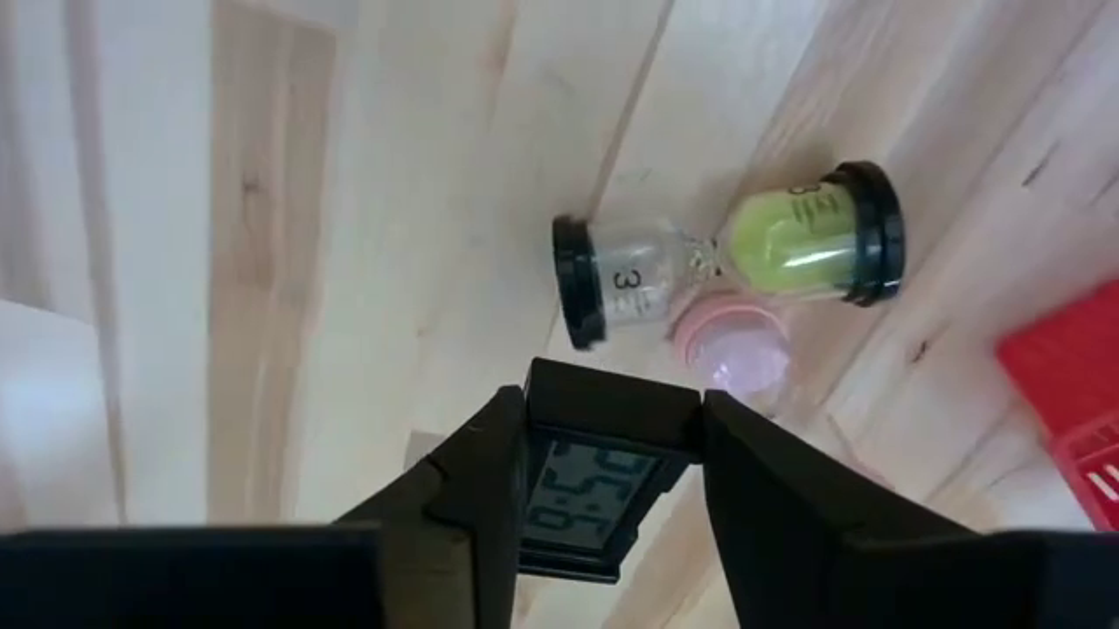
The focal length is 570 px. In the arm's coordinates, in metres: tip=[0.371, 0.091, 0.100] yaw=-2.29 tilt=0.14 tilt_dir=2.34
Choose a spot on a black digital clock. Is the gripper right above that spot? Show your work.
Black digital clock: pixel (616, 435)
Going straight down, the gripper lands at: (615, 414)
Gap right in the image ≈ -0.001 m
Gap up in the image ≈ 0.003 m
Image right, in the arm's axes = (cos(yaw), sin(yaw)) = (cos(-2.29), sin(-2.29)) = (-0.659, -0.752)
Image up, in the arm's axes = (-sin(yaw), cos(yaw)) = (0.752, -0.659)
Move = gap right × image right + gap up × image up = -0.001 × (-0.659, -0.752) + 0.003 × (0.752, -0.659) = (0.003, -0.001) m
Goal = tip + move = (0.371, 0.091) + (0.003, -0.001) = (0.374, 0.090) m
Length of the move = √(0.003² + (-0.001)²) = 0.003 m
Lined up (within 0.02 m)? 0.003 < 0.02, so yes
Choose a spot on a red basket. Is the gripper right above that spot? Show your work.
Red basket: pixel (1058, 357)
Going straight down, the gripper lands at: (615, 414)
Gap right in the image ≈ 0.167 m
Gap up in the image ≈ -0.040 m (measured in the arm's xy plane; from this camera angle, the point appears above the landing spot)
Image right, in the arm's axes = (cos(yaw), sin(yaw)) = (cos(-2.29), sin(-2.29)) = (-0.659, -0.752)
Image up, in the arm's axes = (-sin(yaw), cos(yaw)) = (0.752, -0.659)
Move = gap right × image right + gap up × image up = 0.167 × (-0.659, -0.752) + (-0.040) × (0.752, -0.659) = (-0.140, -0.099) m
Goal = tip + move = (0.371, 0.091) + (-0.140, -0.099) = (0.231, -0.008) m
Length of the move = √((-0.140)² + (-0.099)²) = 0.171 m
Lined up (within 0.02 m)? 0.171 ≥ 0.02, so no
